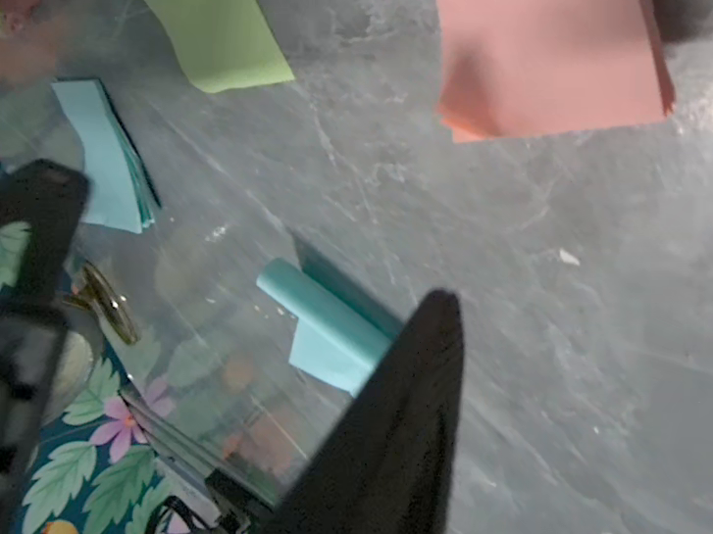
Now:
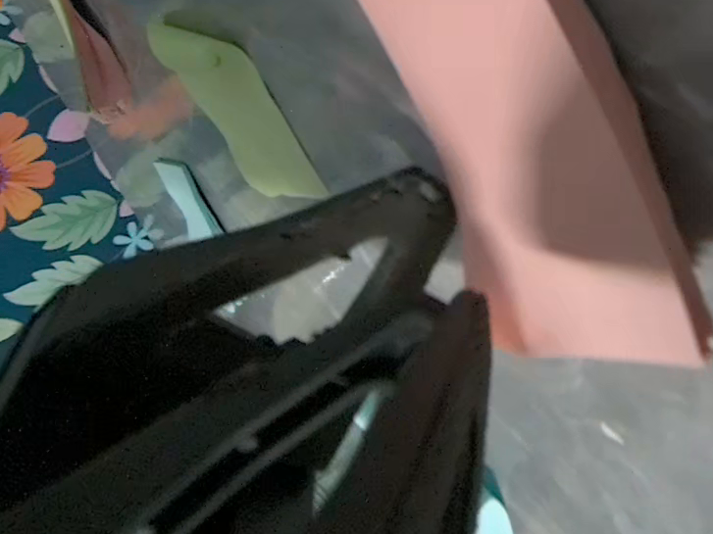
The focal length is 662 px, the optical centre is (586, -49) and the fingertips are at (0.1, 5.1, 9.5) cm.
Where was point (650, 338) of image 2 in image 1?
[621, 104]
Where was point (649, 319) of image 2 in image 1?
[623, 88]
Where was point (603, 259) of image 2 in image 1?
[589, 45]
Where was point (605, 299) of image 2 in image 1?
[583, 79]
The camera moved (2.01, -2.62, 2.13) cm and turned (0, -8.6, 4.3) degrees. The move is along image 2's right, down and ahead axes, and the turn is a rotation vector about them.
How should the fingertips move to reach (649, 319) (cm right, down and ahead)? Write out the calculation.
In image 1: (623, 88)
Lens distortion: small
With the camera's turn undone = (623, 88) rotated by (0, 8.6, -4.3) degrees = (735, 84)
Disparity in y = 84 − 319 = -235 px
Pixels from centre = 84 − (-49) = 133 px
Depth = (focal length × move down − pixels from centre × move ahead) / disparity = (662 × (-2.62) − 133 × 2.13) / (-235) = (-1734.44 − 283.29) / (-235) = -2017.73 / (-235) = 8.6 cm
Right of the camera ≈ 0.8 cm
Down from the camera ≈ 4.5 cm
From the fingertips = (right, down, depth) − fingertips = (0.8, 4.5, 8.6) − (0.1, 5.1, 9.5) = (0.7, -0.6, -0.9) cm
Between the fingers? yes
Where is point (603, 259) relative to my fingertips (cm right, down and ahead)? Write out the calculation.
In image 1: (589, 45)
Lens distortion: small
With the camera's turn undone = (589, 45) rotated by (0, 8.6, -4.3) degrees = (696, 42)
Disparity in y = 42 − 259 = -217 px
Pixels from centre = 42 − (-49) = 91 px
Depth = (focal length × move down − pixels from centre × move ahead) / disparity = (662 × (-2.62) − 91 × 2.13) / (-217) = (-1734.44 − 193.83) / (-217) = -1928.27 / (-217) = 8.9 cm
Right of the camera ≈ 0.2 cm
Down from the camera ≈ 3.9 cm
From the fingertips = (right, down, depth) − fingertips = (0.2, 3.9, 8.9) − (0.1, 5.1, 9.5) = (0.1, -1.2, -0.6) cm
Between the fingers? maybe
